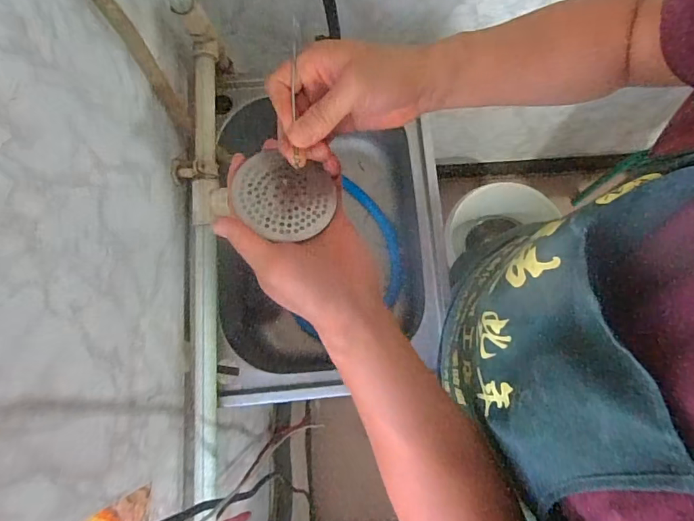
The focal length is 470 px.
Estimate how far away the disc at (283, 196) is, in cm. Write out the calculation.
Edges: (228, 196), (338, 196)
Physical span ≈ 9.0 cm
Span in pixels = 338 - 228 = 110 px
Depth = focal length · physical span / span in pixels = 470 · 9.0 / 110 = 38.5 cm
